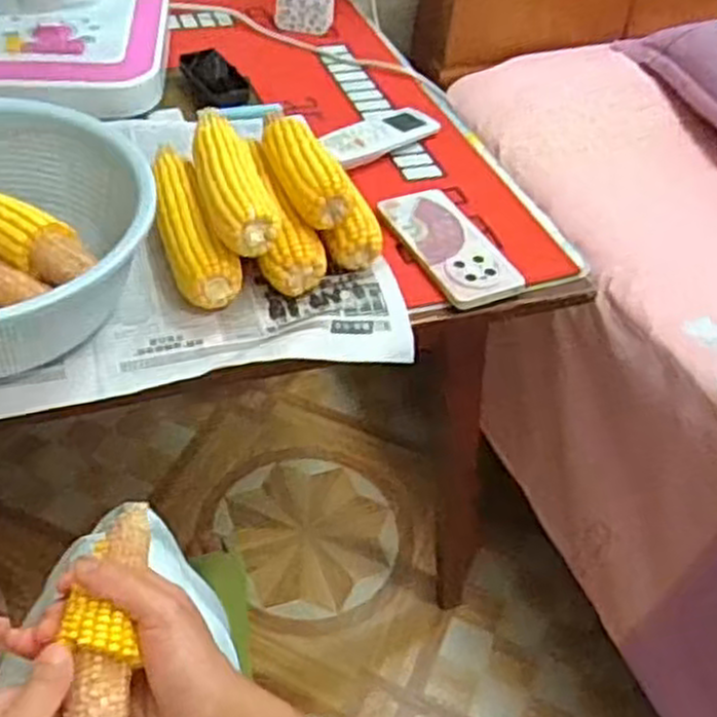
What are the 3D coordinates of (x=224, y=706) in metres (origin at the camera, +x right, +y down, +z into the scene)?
(-0.069, 0.180, 0.406)

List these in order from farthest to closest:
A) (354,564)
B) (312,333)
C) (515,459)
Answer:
(354,564) → (515,459) → (312,333)

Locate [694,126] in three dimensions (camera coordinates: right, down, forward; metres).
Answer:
(0.457, -0.314, 1.124)

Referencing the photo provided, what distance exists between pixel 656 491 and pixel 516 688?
404 millimetres

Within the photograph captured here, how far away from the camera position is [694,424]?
0.812 m

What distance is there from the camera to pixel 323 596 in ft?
3.962

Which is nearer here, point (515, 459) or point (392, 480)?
point (515, 459)

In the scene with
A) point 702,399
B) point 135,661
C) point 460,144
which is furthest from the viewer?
point 460,144

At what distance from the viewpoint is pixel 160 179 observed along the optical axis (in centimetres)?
74.3

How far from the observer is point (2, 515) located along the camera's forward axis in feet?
3.899

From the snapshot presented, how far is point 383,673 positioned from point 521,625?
0.211 meters

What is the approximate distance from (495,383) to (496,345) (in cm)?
5.6

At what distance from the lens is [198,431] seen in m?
1.417

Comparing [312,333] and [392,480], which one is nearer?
[312,333]

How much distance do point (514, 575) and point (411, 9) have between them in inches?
33.99

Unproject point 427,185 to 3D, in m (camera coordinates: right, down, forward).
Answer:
(0.074, -0.184, 0.867)

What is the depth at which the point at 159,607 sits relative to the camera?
418 millimetres

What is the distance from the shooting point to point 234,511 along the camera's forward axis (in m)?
1.291

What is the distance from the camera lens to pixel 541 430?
1.053 m

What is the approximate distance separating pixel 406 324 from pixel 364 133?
11.17 inches

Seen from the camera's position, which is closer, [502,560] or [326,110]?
[326,110]

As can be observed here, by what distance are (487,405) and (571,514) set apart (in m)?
0.193

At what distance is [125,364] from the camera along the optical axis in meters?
0.631
